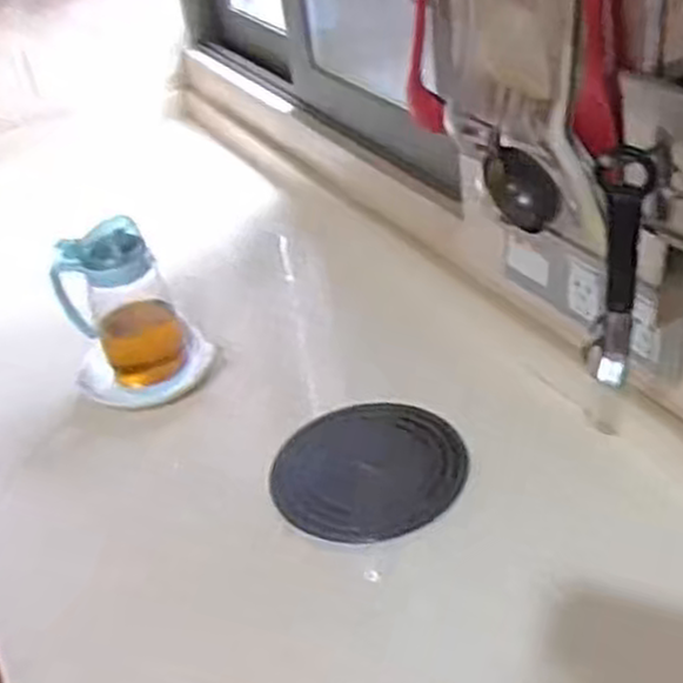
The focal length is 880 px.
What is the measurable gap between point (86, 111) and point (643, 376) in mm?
1244

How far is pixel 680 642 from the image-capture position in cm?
65.7

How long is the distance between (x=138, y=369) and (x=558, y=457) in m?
0.47

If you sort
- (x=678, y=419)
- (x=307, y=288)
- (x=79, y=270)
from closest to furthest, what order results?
(x=678, y=419)
(x=79, y=270)
(x=307, y=288)

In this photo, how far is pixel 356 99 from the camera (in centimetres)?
127.5

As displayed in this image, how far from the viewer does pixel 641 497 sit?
2.481ft

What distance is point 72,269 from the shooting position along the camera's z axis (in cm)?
93.7

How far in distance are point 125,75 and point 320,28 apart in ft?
1.73

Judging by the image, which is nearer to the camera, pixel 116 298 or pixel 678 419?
pixel 678 419

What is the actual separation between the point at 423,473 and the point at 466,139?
319 mm

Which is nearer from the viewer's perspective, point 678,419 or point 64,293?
point 678,419

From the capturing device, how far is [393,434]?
34.15 inches

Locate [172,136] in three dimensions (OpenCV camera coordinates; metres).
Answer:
(-0.320, -0.397, 1.775)

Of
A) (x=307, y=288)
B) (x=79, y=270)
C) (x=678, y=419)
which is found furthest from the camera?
(x=307, y=288)

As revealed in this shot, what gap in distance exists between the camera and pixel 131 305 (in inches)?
38.73

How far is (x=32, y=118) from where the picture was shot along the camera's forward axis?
1.65 m

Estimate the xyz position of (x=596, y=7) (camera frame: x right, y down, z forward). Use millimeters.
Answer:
(192, -251, 642)

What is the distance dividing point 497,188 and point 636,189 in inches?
10.30

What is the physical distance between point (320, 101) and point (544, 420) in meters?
0.65

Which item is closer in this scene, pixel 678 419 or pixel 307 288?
pixel 678 419

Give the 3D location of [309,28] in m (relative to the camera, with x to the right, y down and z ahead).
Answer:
(-0.041, -0.442, 1.265)

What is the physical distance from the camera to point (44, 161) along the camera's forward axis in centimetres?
172.2

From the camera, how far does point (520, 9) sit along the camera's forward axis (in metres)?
0.67
